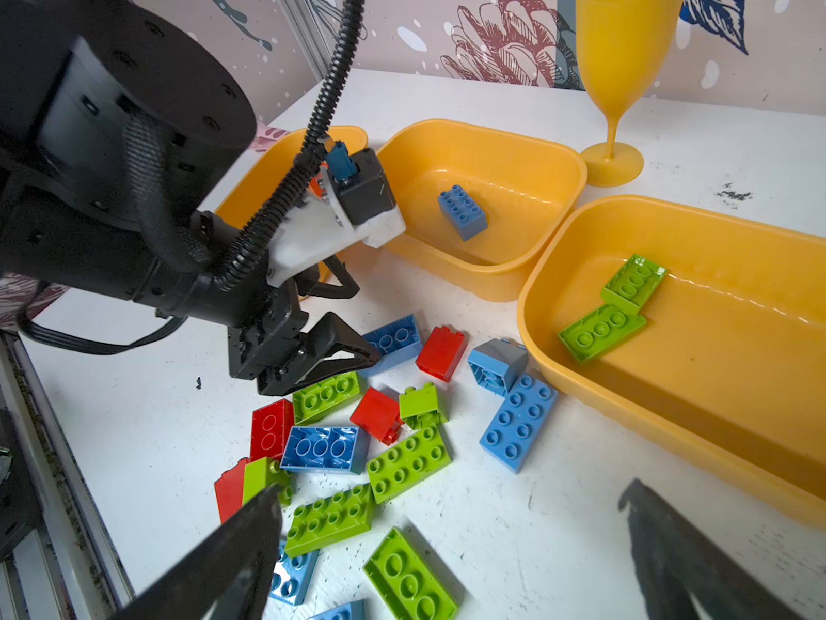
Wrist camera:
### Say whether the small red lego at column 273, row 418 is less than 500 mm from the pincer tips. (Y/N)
Y.

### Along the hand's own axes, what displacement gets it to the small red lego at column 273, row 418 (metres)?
The fingertips will meet the small red lego at column 273, row 418 after a gripper-frame move of 0.160 m to the left, 0.138 m down and 0.174 m forward.

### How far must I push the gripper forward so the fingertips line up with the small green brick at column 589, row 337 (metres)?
It's 0.182 m.

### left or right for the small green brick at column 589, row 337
Right.

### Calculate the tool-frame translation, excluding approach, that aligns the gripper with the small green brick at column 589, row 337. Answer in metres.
Shift 0.113 m to the right and 0.065 m down.

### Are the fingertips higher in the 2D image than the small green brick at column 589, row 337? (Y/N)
N.

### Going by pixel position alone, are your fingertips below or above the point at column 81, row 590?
In the picture, the fingertips are above the point at column 81, row 590.

